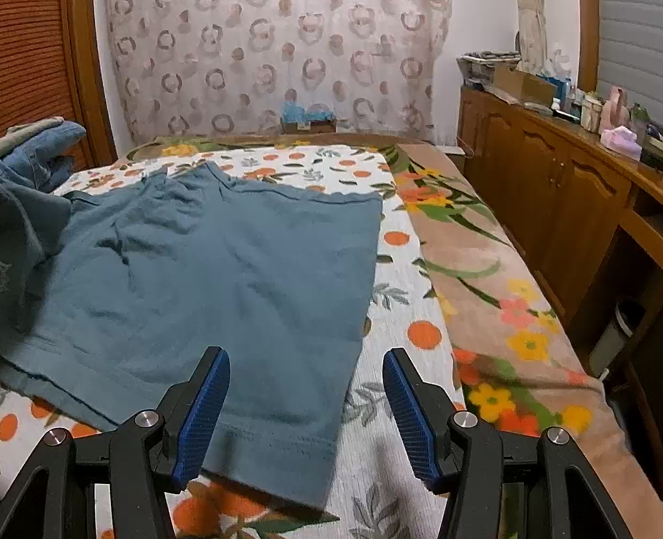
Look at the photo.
Q: Camera-to-floral blanket at pixel (497, 291) range (centimetres)? Roughly is fine.
A: The camera is 61 centimetres from the floral blanket at pixel (497, 291).
Q: Not the pixel distance, the real one: how far is pixel (412, 389) from the floral blanket at pixel (497, 291) (centimetres)? Roughly is fine.
A: Close to 60 centimetres.
Q: Can you tell how far pixel (412, 389) is from the camera (centimetres)? Roughly is fine.
A: Maybe 9 centimetres.
Q: how much deeper in the frame is pixel (467, 339) than pixel (203, 532)
(in centimetres) Roughly is fine.
A: Estimated 41 centimetres.
